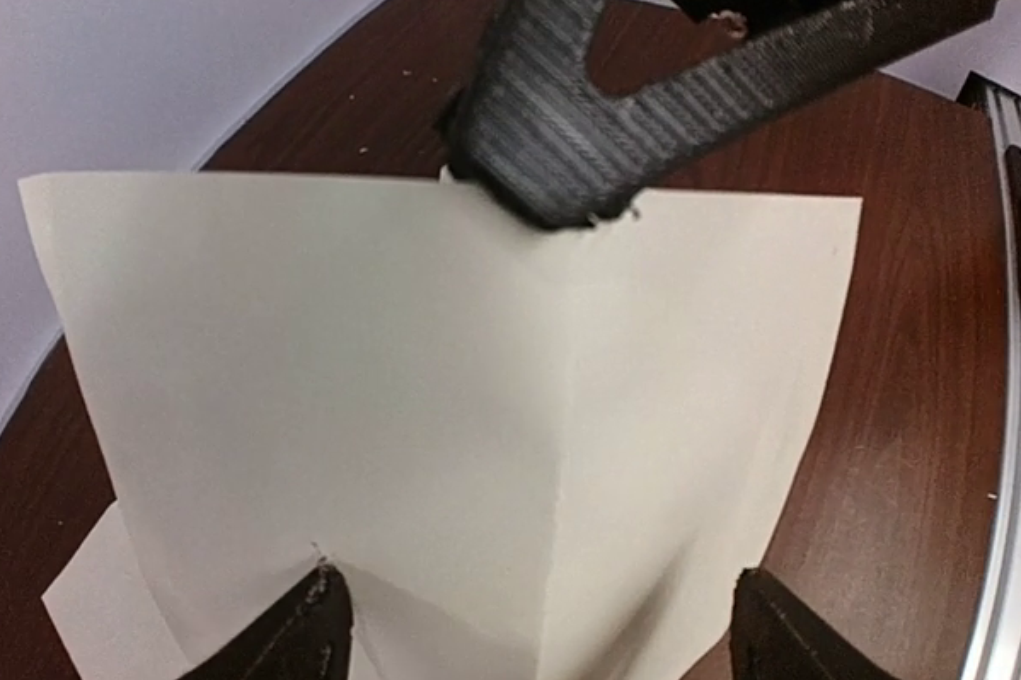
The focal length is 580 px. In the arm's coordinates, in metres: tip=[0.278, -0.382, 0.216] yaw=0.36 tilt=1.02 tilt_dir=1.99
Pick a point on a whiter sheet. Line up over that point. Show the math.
Whiter sheet: at (537, 437)
Spot straight below the gripper: (540, 603)
Gap right in the picture ≈ 0.003 m
Gap up in the picture ≈ 0.018 m
Picture right, in the arm's axes = (cos(yaw), sin(yaw)) = (cos(0.36), sin(0.36)) = (0.936, 0.352)
Picture up, in the arm's axes = (-sin(yaw), cos(yaw)) = (-0.352, 0.936)
Move = gap right · picture right + gap up · picture up = 0.003 · (0.936, 0.352) + 0.018 · (-0.352, 0.936) = (-0.004, 0.018) m
Goal = tip + move = (0.278, -0.382) + (-0.004, 0.018) = (0.274, -0.364) m
Distance to move = √((-0.004)² + 0.018²) = 0.018 m
Lined up to begin with (within 0.02 m)? 0.018 < 0.02, so yes
